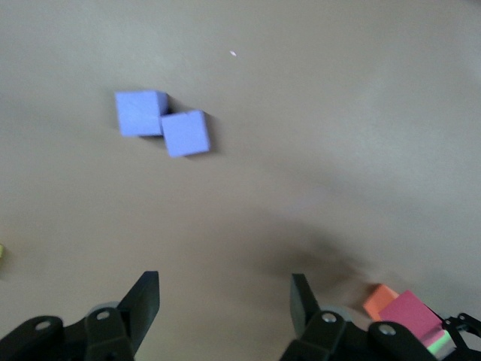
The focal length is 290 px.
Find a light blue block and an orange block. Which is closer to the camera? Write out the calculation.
Light blue block: at (140, 109), depth: about 41.7 cm
Orange block: at (383, 295), depth: about 55.1 cm
Depths: 41.7 < 55.1
Closer to the camera: light blue block
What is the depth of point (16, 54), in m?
0.448
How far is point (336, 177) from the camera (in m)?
0.514
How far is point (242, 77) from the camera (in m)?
0.468
